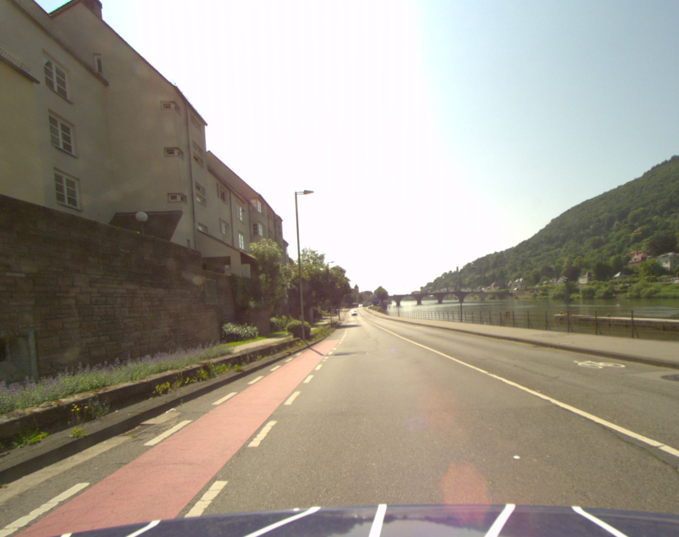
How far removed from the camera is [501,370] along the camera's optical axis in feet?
31.0

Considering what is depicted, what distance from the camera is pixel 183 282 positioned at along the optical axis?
15.6 meters

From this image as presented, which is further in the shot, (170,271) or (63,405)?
(170,271)

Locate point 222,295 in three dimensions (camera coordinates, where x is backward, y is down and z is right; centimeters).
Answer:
(-2211, 163, -638)

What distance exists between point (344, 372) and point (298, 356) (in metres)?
5.06

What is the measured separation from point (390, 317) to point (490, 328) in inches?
1888

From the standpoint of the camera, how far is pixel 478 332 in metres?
21.8

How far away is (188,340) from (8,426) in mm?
11055

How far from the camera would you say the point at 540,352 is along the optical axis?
1275 cm

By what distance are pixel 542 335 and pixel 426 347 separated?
5.66 m

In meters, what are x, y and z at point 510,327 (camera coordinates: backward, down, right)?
(-22.77, 3.68, 11.03)

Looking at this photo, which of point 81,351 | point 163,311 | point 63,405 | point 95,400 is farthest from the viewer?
point 163,311

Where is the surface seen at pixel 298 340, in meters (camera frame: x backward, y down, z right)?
(-18.97, 3.60, -1.92)

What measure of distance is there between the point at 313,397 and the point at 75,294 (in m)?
6.94

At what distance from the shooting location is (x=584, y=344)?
1254 cm

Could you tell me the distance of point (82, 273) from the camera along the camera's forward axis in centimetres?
1063

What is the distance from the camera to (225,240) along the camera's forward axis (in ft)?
104

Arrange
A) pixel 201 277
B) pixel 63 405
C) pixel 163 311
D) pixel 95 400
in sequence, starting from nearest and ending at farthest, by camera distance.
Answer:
1. pixel 63 405
2. pixel 95 400
3. pixel 163 311
4. pixel 201 277

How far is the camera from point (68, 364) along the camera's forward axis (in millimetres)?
9786

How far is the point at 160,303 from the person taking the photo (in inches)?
547

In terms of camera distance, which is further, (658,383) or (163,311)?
(163,311)

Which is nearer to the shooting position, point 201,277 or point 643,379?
point 643,379

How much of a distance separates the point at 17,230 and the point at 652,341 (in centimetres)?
1780
